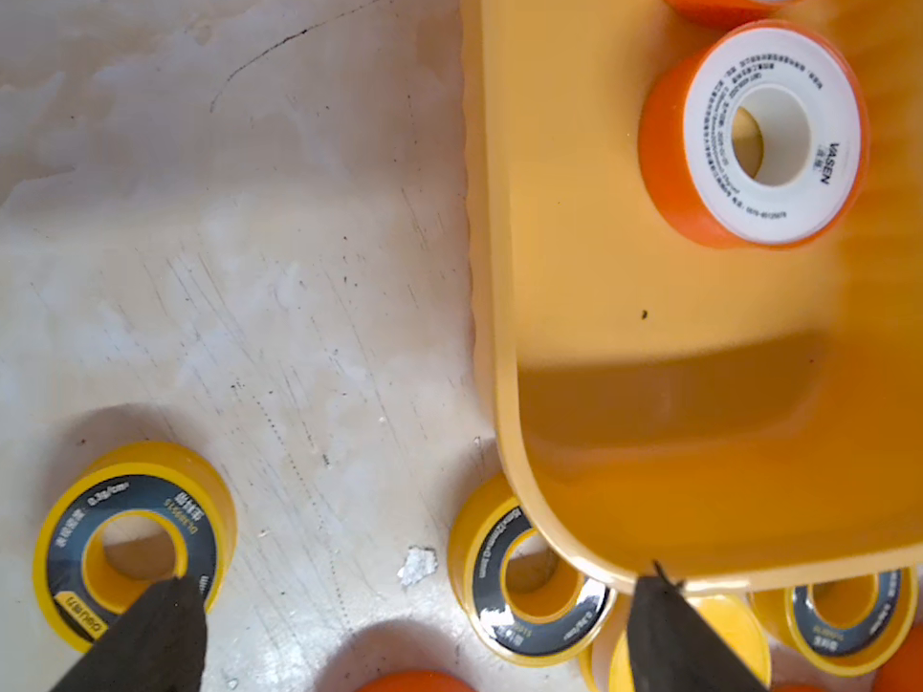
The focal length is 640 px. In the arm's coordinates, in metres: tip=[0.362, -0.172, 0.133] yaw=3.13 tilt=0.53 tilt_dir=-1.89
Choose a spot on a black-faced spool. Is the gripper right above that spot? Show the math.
Black-faced spool: pixel (126, 549)
Where the gripper would land: (337, 437)
Error right in the picture ≈ -0.066 m
Error up in the picture ≈ -0.030 m
Picture right, in the arm's axes = (cos(yaw), sin(yaw)) = (cos(3.13), sin(3.13)) = (-1.000, 0.012)
Picture up, in the arm's axes = (-sin(yaw), cos(yaw)) = (-0.012, -1.000)
Move = error right * picture right + error up * picture up = -0.066 * (-1.000, 0.012) + (-0.030) * (-0.012, -1.000) = (0.066, 0.029) m
New position = tip + move = (0.362, -0.172) + (0.066, 0.029) = (0.428, -0.143) m
Length of the move = sqrt(0.066^2 + 0.029^2) = 0.072 m
Lined up (within 0.02 m)? 0.072 >= 0.02, so no
